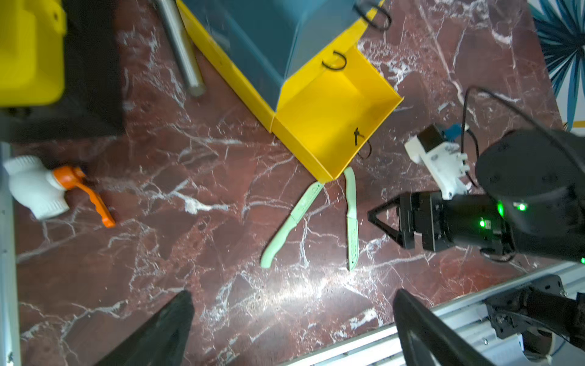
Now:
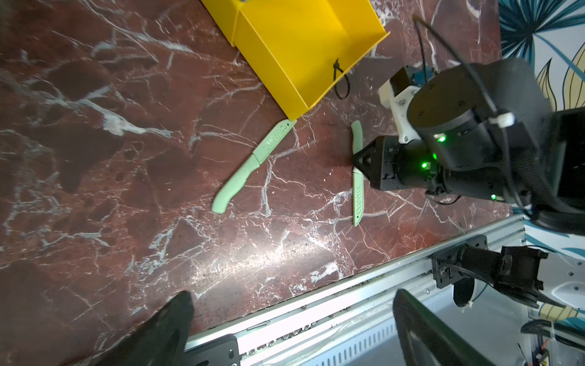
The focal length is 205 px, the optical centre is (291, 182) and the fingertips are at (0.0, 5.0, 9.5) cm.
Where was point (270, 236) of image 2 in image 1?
[309, 285]
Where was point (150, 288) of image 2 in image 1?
[217, 332]
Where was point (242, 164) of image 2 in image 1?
[282, 225]
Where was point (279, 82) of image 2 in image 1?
[307, 159]
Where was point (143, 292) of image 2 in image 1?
[212, 335]
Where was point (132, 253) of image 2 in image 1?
[204, 303]
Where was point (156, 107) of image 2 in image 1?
[218, 189]
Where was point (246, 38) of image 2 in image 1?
[280, 131]
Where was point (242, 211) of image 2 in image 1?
[285, 265]
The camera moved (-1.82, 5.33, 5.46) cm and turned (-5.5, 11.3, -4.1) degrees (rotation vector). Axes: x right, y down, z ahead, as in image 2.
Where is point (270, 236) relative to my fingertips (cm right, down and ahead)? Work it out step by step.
Match in image 1: (309, 285)
Lens distortion: small, but non-square pixels can throw off triangulation
Depth ≈ 30.1 cm
Right of the camera ≈ -3.1 cm
Down from the camera ≈ 7.4 cm
From the fingertips = (right, down, depth) − fingertips = (-3.1, 7.4, 30.1) − (0.0, 5.0, 9.5) = (-3.1, 2.4, 20.6) cm
Between the fingers? no
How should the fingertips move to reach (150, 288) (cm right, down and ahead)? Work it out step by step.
Match in image 1: (217, 332)
Lens distortion: small, but non-square pixels can throw off triangulation
Depth ≈ 24.1 cm
Right of the camera ≈ -16.7 cm
Down from the camera ≈ 11.8 cm
From the fingertips = (right, down, depth) − fingertips = (-16.7, 11.8, 24.1) − (0.0, 5.0, 9.5) = (-16.7, 6.8, 14.6) cm
Between the fingers? no
